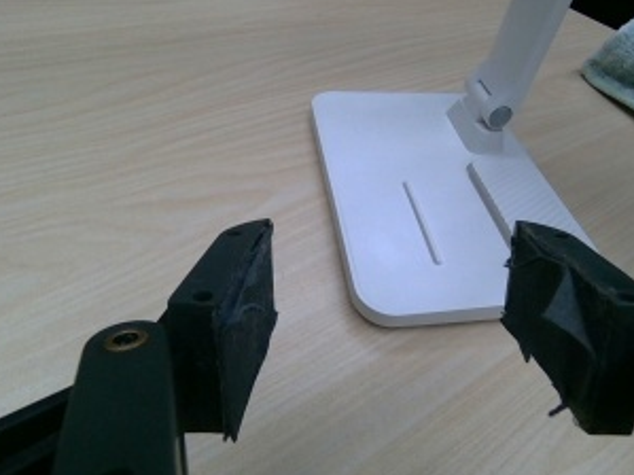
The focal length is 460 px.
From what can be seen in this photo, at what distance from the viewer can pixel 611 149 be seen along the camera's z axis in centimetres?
31.2

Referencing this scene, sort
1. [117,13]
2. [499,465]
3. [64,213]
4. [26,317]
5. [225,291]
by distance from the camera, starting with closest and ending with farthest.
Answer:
[225,291], [499,465], [26,317], [64,213], [117,13]

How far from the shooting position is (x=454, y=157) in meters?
0.260

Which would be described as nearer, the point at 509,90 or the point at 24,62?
the point at 509,90

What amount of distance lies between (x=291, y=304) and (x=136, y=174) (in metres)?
0.108

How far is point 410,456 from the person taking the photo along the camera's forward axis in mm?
154

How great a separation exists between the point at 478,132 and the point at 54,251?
22.6 centimetres

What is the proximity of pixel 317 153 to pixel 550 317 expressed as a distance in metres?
0.198

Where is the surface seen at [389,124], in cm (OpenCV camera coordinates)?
(4.4, -6.8, 27.5)

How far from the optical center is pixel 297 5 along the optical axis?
423 millimetres

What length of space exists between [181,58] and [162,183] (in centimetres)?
13.4

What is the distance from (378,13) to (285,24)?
10.2cm

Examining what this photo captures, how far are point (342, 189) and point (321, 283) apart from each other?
2.20 inches

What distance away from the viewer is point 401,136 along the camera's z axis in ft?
0.880

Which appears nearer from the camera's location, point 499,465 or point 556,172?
point 499,465

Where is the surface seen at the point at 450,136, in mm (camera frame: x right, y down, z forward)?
(81, -61, 274)

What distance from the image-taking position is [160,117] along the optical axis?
274 mm

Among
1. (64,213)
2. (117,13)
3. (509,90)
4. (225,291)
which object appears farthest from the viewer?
(117,13)

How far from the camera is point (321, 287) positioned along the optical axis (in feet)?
0.656

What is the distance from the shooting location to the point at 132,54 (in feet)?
1.058

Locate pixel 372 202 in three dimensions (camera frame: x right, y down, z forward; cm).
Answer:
(2.8, -1.8, 23.1)

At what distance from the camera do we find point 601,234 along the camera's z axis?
0.805 ft

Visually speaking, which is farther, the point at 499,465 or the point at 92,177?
the point at 92,177
